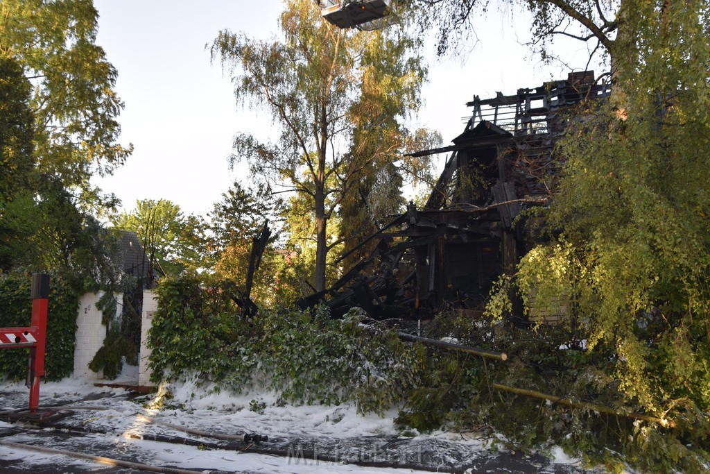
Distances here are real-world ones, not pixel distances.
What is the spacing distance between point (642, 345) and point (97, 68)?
91.9 ft

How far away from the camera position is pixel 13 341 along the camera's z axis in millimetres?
8445

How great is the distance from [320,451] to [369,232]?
64.5 ft

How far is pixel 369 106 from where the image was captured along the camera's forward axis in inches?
915

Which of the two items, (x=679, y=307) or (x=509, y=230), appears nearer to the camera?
(x=679, y=307)

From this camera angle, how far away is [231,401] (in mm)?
9125

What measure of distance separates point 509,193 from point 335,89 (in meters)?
12.8

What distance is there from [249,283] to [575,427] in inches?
297

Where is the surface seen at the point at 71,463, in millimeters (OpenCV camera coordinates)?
(-3054, 2445, 6285)

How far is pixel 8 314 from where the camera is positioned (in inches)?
446

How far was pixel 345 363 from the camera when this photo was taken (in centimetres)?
867

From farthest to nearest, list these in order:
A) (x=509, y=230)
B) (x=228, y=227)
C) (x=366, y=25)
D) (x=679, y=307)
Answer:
(x=228, y=227), (x=366, y=25), (x=509, y=230), (x=679, y=307)

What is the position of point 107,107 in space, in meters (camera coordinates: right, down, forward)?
(-12.17, -6.38, 28.69)

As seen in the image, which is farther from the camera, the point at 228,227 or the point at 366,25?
the point at 228,227

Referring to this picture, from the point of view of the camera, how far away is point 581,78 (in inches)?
580

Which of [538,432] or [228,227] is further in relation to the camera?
[228,227]

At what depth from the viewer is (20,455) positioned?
6.52 meters

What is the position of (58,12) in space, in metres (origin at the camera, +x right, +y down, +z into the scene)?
(-13.94, -10.54, 27.42)

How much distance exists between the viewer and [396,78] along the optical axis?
23672 mm

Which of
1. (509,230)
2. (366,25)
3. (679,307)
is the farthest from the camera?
(366,25)

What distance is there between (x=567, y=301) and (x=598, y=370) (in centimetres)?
92

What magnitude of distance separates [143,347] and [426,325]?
500cm

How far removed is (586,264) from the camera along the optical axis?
724 centimetres
